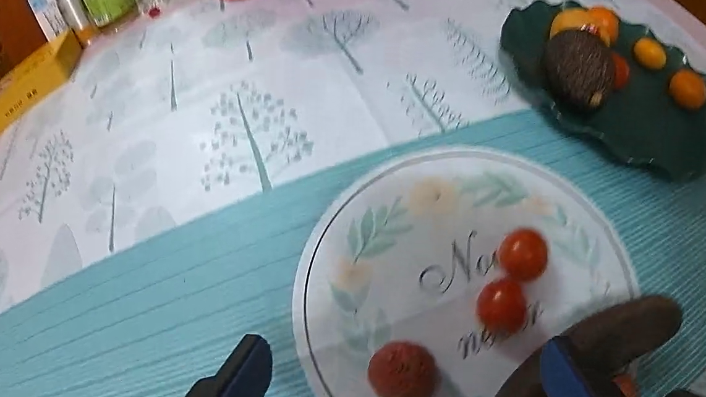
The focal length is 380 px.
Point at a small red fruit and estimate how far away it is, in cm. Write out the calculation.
Position in the image: (501, 306)
Edges: (477, 317), (525, 299)
Span in the image = √((525 - 477)² + (317 - 299)²) = 51 px
Actual span ≈ 2.5 cm
Depth = focal length · actual span / span in the image = 380 · 2.5 / 51 = 18.6 cm
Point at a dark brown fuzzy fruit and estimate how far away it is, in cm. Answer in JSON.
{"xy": [577, 57], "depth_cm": 22.5}
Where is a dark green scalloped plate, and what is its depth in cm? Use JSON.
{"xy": [642, 127], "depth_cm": 25.8}
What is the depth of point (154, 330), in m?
0.18
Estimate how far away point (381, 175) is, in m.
0.24
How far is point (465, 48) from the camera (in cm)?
30.7
